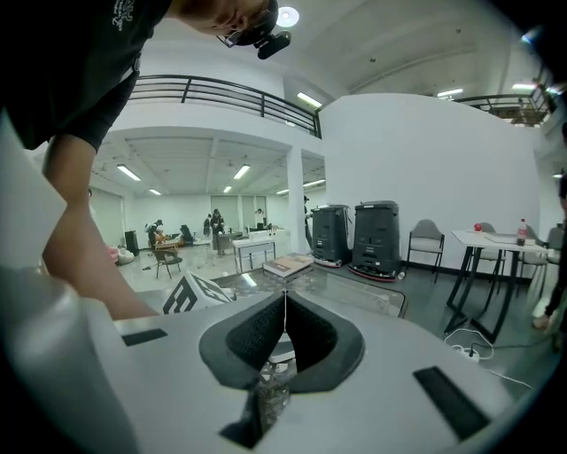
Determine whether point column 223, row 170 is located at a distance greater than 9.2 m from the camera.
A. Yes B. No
B
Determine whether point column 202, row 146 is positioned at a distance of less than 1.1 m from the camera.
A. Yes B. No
B
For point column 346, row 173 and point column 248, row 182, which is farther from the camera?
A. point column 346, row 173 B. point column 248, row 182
B
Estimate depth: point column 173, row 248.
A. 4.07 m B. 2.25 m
A
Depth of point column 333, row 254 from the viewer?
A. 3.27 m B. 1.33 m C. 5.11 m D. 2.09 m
D
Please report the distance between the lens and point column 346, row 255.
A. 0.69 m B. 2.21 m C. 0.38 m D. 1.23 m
B
